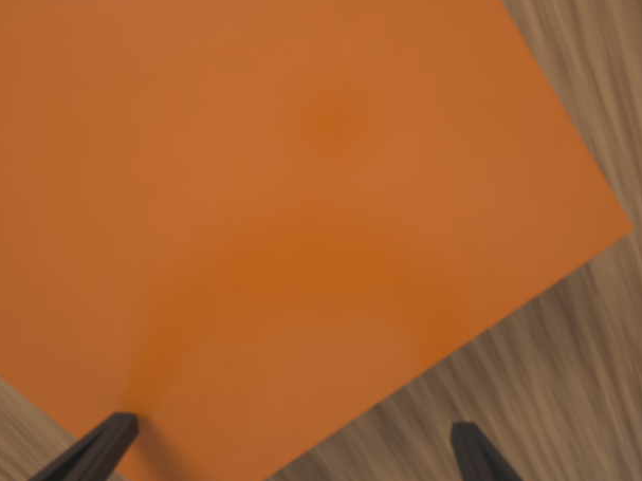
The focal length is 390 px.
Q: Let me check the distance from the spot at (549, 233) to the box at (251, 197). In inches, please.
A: 3.0 in.
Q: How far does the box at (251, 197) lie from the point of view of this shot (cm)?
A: 9.8 cm.
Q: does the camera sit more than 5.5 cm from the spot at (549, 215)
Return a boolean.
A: True
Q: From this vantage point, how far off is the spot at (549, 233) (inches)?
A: 3.9 in.
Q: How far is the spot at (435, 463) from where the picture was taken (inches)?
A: 7.4 in.
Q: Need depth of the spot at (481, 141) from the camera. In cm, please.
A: 9.2 cm.
